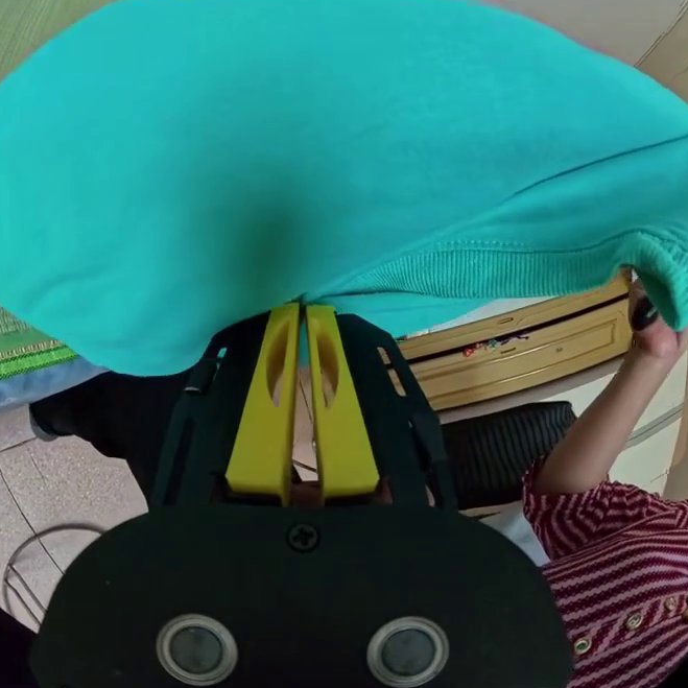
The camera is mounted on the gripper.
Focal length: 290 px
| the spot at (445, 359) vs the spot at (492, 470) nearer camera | The spot at (492, 470) |
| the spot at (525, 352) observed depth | 4.4 ft |
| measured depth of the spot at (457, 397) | 5.1 ft |
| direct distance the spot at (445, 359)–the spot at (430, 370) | 0.3 ft |
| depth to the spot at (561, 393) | 4.3 ft |
